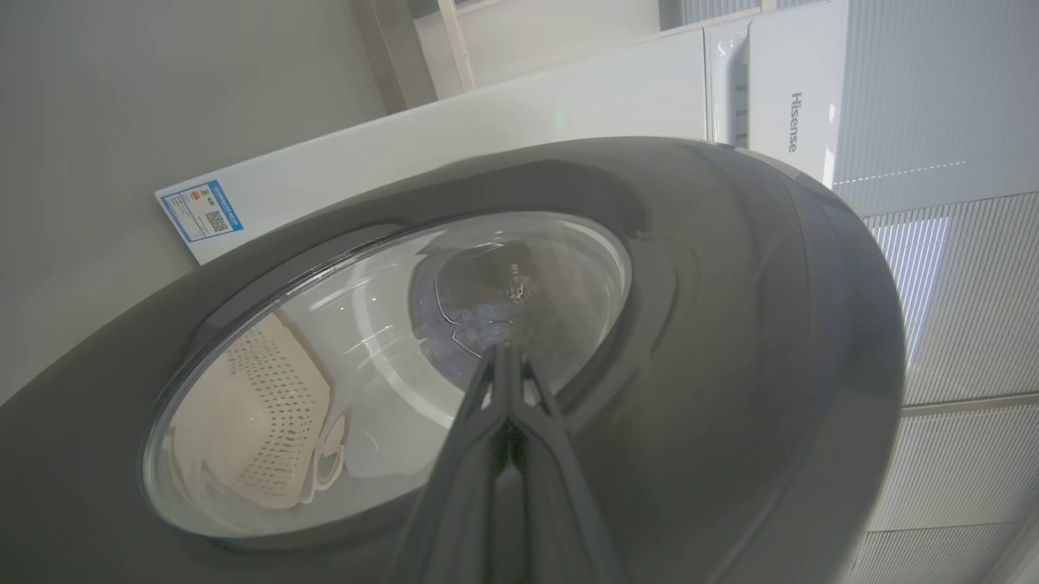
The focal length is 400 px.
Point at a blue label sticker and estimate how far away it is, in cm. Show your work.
Location: (200, 209)
Edges: (193, 186), (209, 237)
Span in pixels = √((209 - 193)² + (237 - 186)²) = 53 px
Real span ≈ 6.8 cm
Depth = focal length × real span / span in pixels = 400 × 6.8 / 53 = 51.3 cm
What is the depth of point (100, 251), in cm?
42.8
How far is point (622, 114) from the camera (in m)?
0.347
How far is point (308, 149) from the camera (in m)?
0.423
